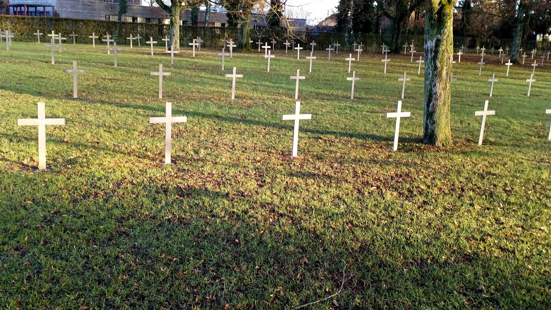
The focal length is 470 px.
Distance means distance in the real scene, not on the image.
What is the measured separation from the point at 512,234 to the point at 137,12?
54668 mm

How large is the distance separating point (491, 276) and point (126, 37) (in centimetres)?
3868

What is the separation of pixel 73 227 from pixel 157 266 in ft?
3.99

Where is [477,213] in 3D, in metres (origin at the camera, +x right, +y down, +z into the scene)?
(2.50, 0.72, 5.90)

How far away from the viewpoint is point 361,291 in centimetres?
397

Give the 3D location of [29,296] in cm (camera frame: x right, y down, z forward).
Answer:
(-188, 108, 359)

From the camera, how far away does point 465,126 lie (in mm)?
11555

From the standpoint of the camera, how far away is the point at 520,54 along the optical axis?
156ft

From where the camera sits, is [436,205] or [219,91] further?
[219,91]

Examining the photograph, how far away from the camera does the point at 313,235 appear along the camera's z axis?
498 centimetres

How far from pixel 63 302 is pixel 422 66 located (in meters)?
31.0

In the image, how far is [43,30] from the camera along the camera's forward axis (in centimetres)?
3646

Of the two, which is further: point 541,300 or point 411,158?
point 411,158

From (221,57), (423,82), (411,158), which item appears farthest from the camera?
(221,57)

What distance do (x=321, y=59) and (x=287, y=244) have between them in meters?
29.9

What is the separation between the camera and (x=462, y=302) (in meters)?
3.92

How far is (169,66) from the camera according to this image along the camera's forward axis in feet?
71.1

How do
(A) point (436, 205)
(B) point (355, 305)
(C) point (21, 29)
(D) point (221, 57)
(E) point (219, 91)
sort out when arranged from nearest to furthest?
(B) point (355, 305)
(A) point (436, 205)
(E) point (219, 91)
(D) point (221, 57)
(C) point (21, 29)

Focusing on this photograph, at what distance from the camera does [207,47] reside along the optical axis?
132 feet

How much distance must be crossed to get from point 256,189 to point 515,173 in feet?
14.5

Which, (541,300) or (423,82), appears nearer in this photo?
(541,300)

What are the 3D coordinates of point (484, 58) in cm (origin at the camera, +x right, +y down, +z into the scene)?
(1835, -845, 4137)

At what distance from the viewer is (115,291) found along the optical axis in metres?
3.74
